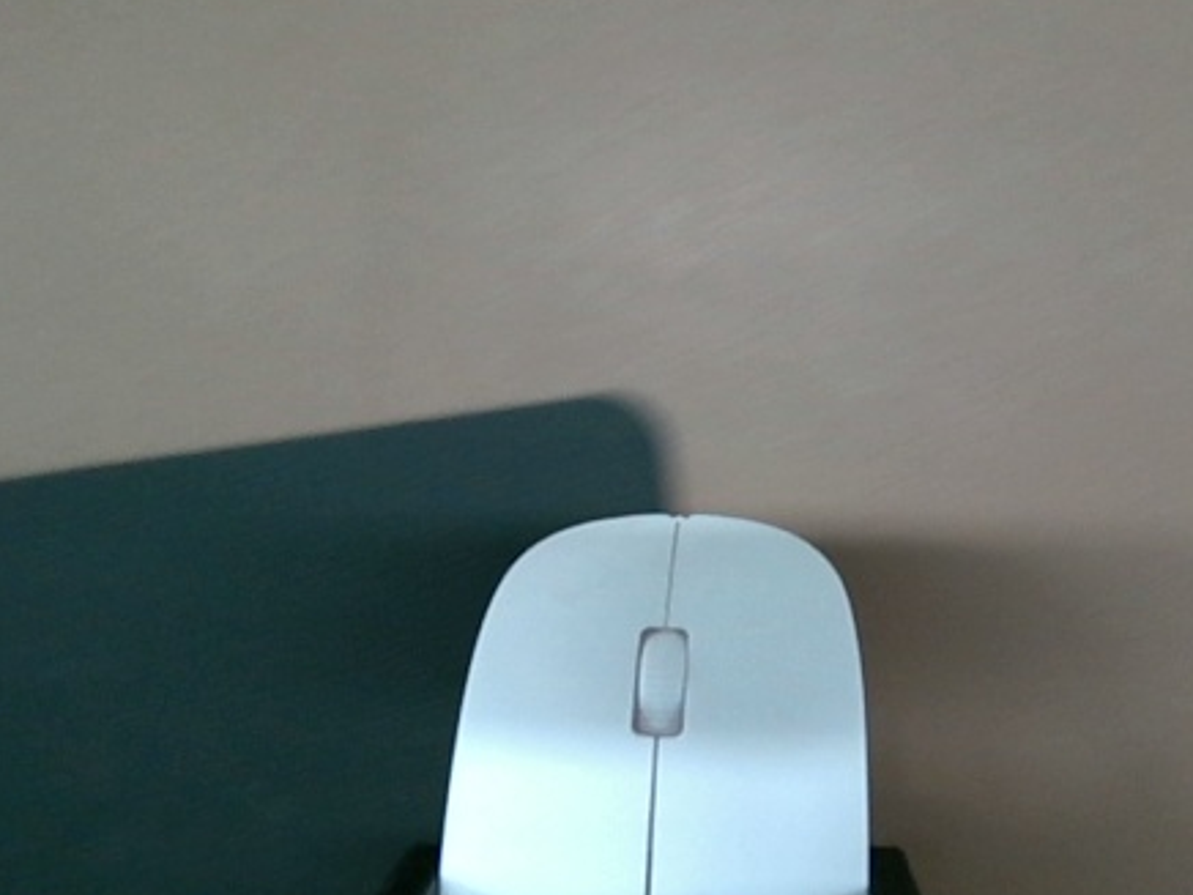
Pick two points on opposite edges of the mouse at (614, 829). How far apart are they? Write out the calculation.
True span: about 5.6 cm
Opposite edges: (444, 827), (865, 832)
Span in the image = sqrt((865 - 444)^2 + (832 - 827)^2) = 421 px
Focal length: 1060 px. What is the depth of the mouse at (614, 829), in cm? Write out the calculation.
Depth = focal length * true span / span in the image = 1060 * 5.6 / 421 = 14.1 cm
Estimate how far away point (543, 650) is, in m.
0.153
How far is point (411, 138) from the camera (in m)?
0.189
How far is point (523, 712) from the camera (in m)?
0.147
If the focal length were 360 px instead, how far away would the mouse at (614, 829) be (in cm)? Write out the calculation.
Depth = focal length * true span / span in the image = 360 * 5.6 / 421 = 4.8 cm
